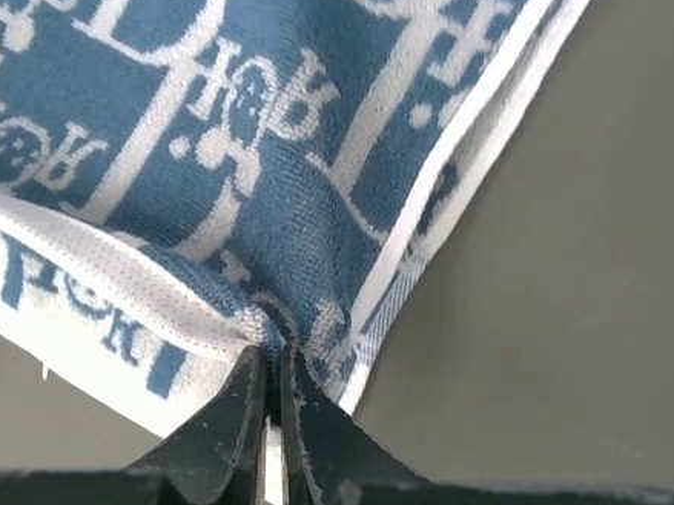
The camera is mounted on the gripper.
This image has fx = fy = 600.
> What's the camera depth reading for pixel x=223, y=398? (Unit: cm)
The depth is 10.3 centimeters.
> Please compute the straight-line distance between pixel x=33, y=263 and pixel x=223, y=398. (Unit: cm)
Just about 14.9 centimeters.
> I want to know how far pixel x=254, y=45 is from pixel x=340, y=183. (Unit: cm)
About 5.1 centimeters, straight-line.
> What's the z-distance of pixel x=340, y=183 from the camera? (Unit: cm)
It's roughly 18.1 centimeters from the lens.
> If I'm looking through this camera, how far away is pixel x=254, y=45? (Unit: cm)
I'd say 18.6 centimeters.
